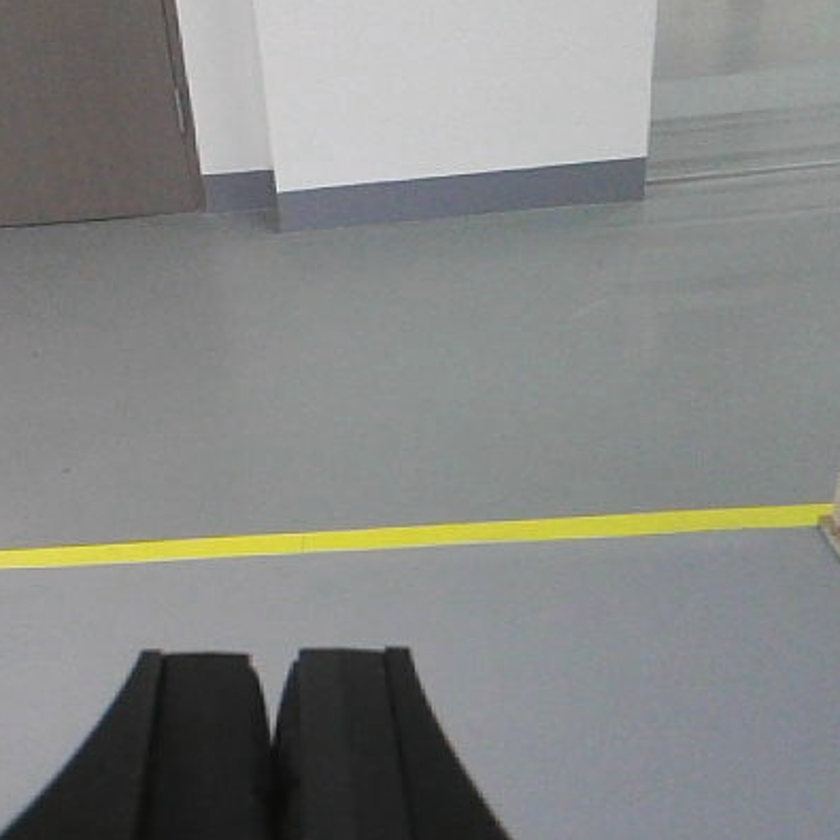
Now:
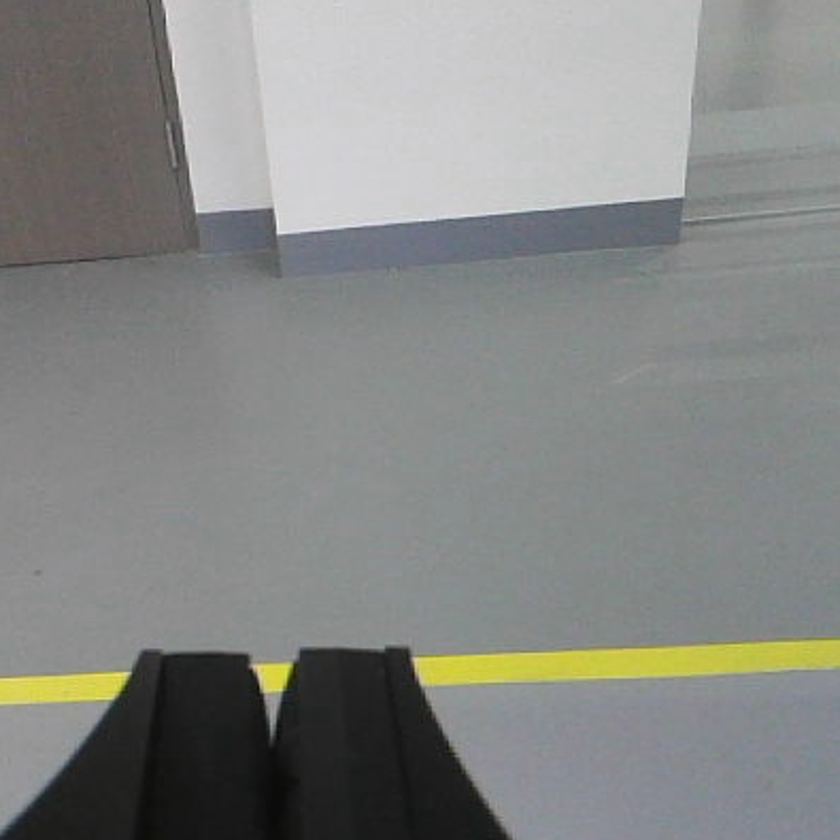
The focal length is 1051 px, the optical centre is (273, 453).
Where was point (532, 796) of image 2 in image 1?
[482, 623]
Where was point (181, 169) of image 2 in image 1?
[189, 134]
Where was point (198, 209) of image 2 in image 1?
[204, 171]
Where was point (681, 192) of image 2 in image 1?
[644, 153]
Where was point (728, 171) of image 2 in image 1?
[689, 134]
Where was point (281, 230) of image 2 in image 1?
[281, 189]
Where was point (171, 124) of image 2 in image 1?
[179, 92]
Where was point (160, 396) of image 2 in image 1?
[171, 332]
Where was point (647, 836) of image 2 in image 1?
[573, 648]
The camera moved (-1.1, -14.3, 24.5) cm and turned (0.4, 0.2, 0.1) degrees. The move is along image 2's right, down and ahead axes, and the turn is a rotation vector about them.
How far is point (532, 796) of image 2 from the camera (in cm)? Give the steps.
Match in image 1: (482, 623)
Lens distortion: small
Without the rotation = (482, 623) rotated by (-0.4, -0.2, -0.1) degrees = (479, 630)
Parallax in y = 630 − 796 = -166 px
Pixels from centre = 630 − 453 = 177 px
Depth = (focal length × move down − pixels from centre × move ahead) / parallax = (1051 × (-14.3) − 177 × 24.5) / (-166) = (-15029.3 − 4336.5) / (-166) = -19365.8 / (-166) = 116.7 cm
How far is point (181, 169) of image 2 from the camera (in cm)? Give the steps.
Match in image 1: (189, 134)
Lens distortion: small
Without the rotation = (189, 134) rotated by (-0.4, -0.2, -0.1) degrees = (185, 142)
Parallax in y = 142 − 169 = -27 px
Pixels from centre = 142 − 453 = -311 px
Depth = (focal length × move down − pixels from centre × move ahead) / parallax = (1051 × (-14.3) − (-311) × 24.5) / (-27) = (-15029.3 − (-7619.5)) / (-27) = -7409.8 / (-27) = 274.4 cm
